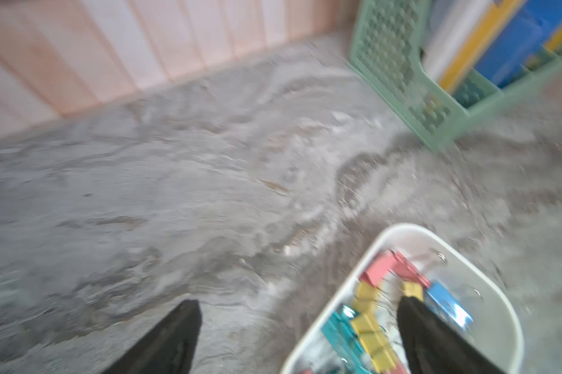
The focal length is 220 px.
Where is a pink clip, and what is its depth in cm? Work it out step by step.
Pixel: (385, 261)
Edge pixels: (367, 282), (392, 253)
Span in the image = sqrt((392 - 367)^2 + (282 - 253)^2) = 38 px
Real span: about 5.0 cm
Depth = focal length * real span / span in the image = 220 * 5.0 / 38 = 28.9 cm
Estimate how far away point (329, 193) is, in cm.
35.0
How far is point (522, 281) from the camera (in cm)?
30.8
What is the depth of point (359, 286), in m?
0.285
